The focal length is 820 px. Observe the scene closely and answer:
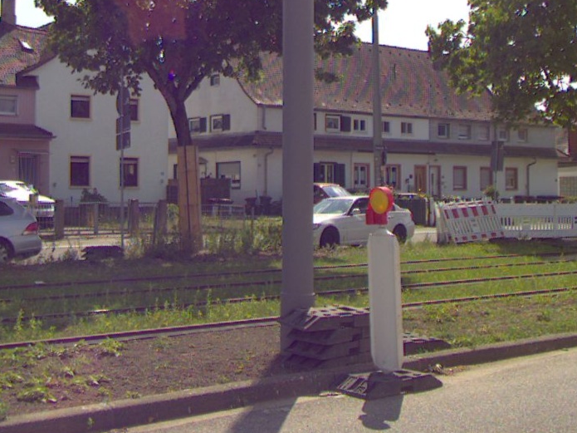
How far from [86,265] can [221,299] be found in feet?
17.1

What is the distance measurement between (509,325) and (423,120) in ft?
139

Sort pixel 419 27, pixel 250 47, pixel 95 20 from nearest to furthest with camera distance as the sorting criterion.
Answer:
pixel 95 20, pixel 250 47, pixel 419 27

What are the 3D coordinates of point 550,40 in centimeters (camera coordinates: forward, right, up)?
(2541, 751, 500)

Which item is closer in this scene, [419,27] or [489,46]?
[489,46]

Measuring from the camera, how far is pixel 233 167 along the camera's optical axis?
142 ft

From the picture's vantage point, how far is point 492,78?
25810mm

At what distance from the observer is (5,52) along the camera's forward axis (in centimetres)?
3489

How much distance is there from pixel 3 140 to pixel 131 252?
19.5 metres

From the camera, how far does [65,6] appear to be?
18.0 metres

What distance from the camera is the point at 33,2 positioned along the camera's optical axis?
18781 mm

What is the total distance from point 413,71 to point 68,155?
26.3 meters

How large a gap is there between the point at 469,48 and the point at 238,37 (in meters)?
14.7

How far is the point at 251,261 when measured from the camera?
16.0 m

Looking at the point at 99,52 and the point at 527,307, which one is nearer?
the point at 527,307

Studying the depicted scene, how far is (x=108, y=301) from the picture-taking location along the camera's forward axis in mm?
10391

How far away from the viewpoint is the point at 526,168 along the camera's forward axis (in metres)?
57.1

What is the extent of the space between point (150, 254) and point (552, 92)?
16.2m

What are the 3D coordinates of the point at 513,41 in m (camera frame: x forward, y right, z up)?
(24.61, 6.31, 4.85)

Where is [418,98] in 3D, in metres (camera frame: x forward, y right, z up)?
(51.72, 7.74, 6.97)

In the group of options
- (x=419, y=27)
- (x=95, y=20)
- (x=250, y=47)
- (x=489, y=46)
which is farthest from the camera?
(x=419, y=27)

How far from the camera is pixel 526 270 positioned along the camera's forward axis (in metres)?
15.0

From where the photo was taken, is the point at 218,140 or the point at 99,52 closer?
the point at 99,52
